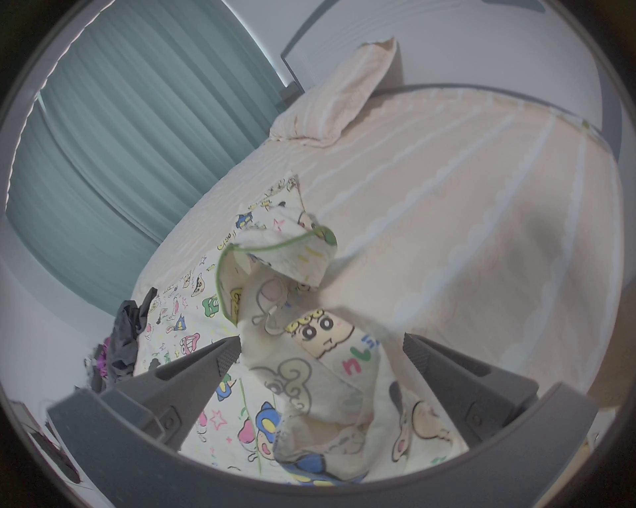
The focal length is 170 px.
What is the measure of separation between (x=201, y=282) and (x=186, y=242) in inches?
14.49

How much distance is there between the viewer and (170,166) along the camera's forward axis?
1.003 m

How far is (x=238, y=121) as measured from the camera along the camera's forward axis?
1090 millimetres

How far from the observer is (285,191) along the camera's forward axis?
11.69 inches

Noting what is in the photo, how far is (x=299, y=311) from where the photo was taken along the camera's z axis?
151mm

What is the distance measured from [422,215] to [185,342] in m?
0.370

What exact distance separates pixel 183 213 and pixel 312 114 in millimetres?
1443

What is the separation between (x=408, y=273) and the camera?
0.407 feet

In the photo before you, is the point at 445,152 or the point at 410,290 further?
the point at 445,152

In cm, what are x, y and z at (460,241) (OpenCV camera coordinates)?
(11.9, -1.1, 11.7)

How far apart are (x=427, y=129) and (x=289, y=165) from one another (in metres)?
0.314

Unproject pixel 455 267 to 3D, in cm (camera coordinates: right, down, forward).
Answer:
(10.5, 1.0, 10.8)

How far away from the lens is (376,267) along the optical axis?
5.53 inches

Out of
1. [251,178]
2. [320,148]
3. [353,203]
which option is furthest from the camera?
[251,178]

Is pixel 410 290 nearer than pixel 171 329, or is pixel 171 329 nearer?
pixel 410 290

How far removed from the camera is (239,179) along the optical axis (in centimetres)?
62.3

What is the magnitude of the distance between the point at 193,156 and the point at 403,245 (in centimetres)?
159.5

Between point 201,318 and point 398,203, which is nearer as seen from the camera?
point 398,203

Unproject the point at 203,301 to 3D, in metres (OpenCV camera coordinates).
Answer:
(-0.190, 0.079, 0.247)

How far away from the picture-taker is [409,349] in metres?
0.080

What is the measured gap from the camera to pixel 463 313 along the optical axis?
89 millimetres

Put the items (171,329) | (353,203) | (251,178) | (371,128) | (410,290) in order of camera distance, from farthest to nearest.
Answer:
(251,178) → (371,128) → (171,329) → (353,203) → (410,290)

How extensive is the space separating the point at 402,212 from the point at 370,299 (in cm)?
9.6
